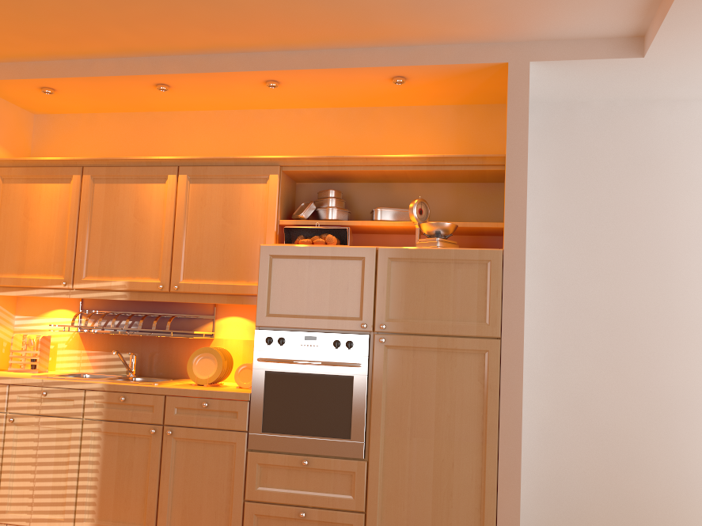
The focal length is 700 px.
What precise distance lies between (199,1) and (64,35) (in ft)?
2.91

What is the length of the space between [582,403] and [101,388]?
8.23ft

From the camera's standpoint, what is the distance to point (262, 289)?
349 centimetres

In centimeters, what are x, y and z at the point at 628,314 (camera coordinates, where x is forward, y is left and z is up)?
(371, -146, -27)

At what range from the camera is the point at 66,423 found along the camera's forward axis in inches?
143

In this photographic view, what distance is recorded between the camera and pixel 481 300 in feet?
10.8

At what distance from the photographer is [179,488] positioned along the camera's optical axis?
3.47 m

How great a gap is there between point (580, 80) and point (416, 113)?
93cm

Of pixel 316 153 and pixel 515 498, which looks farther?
pixel 316 153

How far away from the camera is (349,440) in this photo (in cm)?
333

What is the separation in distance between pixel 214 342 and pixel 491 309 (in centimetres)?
172

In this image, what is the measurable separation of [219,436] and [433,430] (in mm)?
1050

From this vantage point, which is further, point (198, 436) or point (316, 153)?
point (316, 153)

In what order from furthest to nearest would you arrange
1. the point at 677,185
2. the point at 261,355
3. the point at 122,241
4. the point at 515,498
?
the point at 122,241 → the point at 677,185 → the point at 261,355 → the point at 515,498

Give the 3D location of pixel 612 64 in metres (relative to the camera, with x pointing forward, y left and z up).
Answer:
(3.34, -1.24, 0.94)

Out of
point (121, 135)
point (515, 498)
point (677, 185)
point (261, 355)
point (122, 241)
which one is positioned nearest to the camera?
point (515, 498)

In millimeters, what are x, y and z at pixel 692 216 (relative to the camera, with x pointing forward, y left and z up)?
(3697, -1794, 245)

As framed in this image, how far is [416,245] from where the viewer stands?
11.4ft

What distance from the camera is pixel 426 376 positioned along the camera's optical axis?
130 inches

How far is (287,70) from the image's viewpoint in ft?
11.8

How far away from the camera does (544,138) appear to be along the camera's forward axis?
3.90 m

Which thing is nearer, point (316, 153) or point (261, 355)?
point (261, 355)

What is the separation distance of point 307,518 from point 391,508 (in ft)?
1.33
